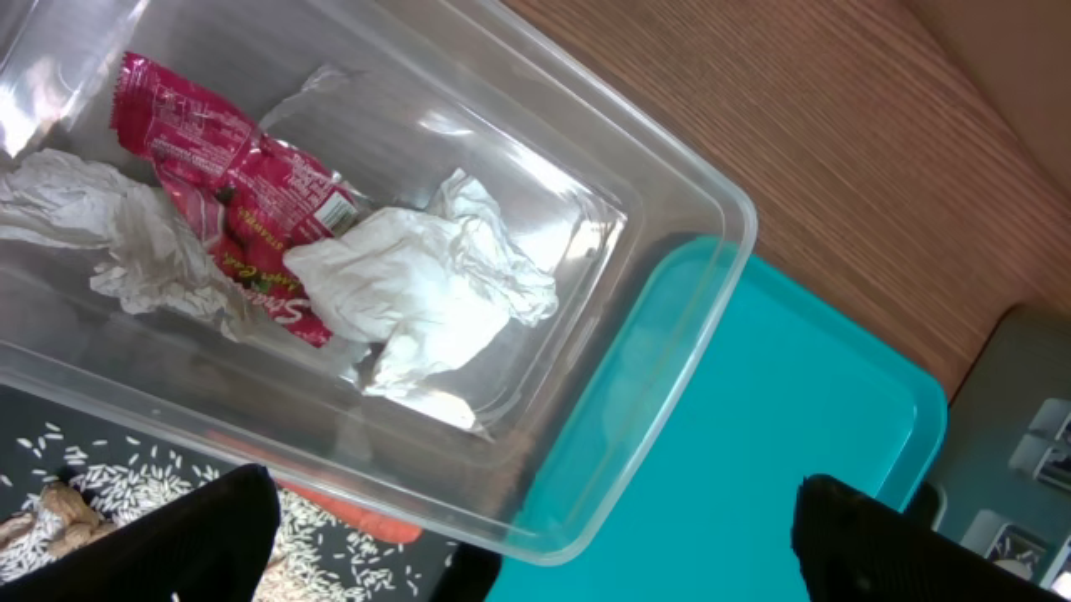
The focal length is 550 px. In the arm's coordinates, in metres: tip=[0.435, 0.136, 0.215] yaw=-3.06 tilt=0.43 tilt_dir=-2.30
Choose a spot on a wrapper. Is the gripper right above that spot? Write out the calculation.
Wrapper: at (235, 184)
Where the gripper would land: (420, 313)
Gap right in the picture ≈ -0.079 m
Gap up in the picture ≈ 0.061 m
Picture right, in the arm's axes = (cos(yaw), sin(yaw)) = (cos(-3.06), sin(-3.06)) = (-0.997, -0.082)
Picture up, in the arm's axes = (-sin(yaw), cos(yaw)) = (0.082, -0.997)
Move = gap right × picture right + gap up × picture up = -0.079 × (-0.997, -0.082) + 0.061 × (0.082, -0.997) = (0.084, -0.054) m
Goal = tip + move = (0.435, 0.136) + (0.084, -0.054) = (0.519, 0.082) m
Length of the move = √(0.084² + (-0.054)²) = 0.100 m
Lined up (within 0.02 m)? 0.100 ≥ 0.02, so no
